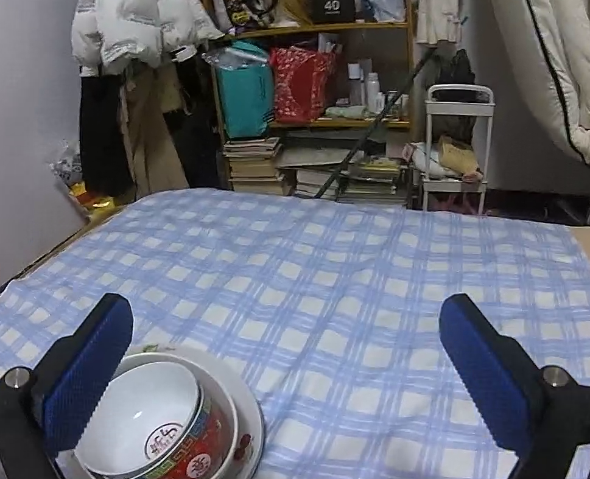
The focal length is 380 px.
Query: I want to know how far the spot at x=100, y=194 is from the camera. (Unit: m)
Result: roughly 1.2 metres
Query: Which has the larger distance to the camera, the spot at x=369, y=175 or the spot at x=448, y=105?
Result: the spot at x=369, y=175
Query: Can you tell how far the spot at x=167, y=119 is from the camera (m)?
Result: roughly 1.3 metres
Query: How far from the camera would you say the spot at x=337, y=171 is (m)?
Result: roughly 1.2 metres
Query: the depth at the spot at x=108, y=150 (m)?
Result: roughly 1.2 metres
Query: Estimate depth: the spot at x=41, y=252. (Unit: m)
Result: roughly 1.2 metres
